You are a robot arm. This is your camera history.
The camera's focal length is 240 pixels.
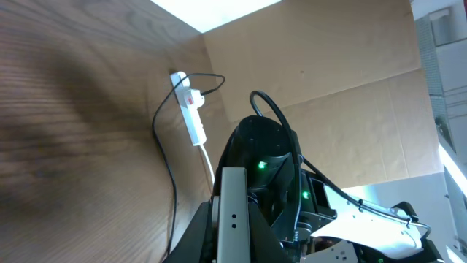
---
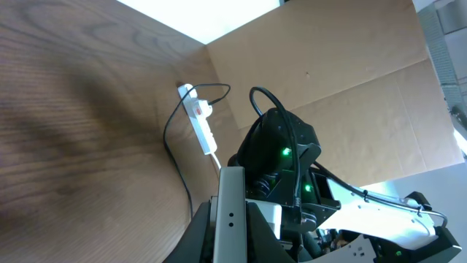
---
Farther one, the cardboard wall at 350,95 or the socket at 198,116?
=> the cardboard wall
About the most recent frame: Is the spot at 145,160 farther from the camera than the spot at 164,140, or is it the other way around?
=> the spot at 164,140
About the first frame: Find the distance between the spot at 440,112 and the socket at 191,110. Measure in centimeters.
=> 319.8 centimetres
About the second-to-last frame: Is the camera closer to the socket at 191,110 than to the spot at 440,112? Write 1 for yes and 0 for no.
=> 1
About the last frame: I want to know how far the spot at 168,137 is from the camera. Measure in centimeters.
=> 53.7 centimetres
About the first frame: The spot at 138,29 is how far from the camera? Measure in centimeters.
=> 54.5 centimetres
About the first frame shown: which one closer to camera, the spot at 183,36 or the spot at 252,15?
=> the spot at 183,36
